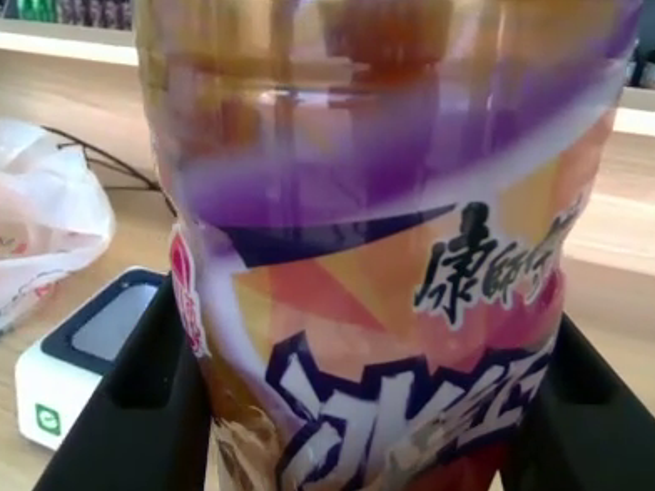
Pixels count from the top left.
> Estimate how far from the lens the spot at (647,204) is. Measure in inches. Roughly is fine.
Roughly 22 inches from the viewpoint.
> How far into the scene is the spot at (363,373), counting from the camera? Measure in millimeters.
Roughly 71 millimeters.
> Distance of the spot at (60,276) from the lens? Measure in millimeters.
It's roughly 422 millimeters from the lens.
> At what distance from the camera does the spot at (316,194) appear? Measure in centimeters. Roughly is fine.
I'd estimate 6 centimeters.
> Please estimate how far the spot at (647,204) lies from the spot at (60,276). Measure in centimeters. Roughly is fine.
approx 54 centimeters
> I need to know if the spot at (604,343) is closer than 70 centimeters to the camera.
yes
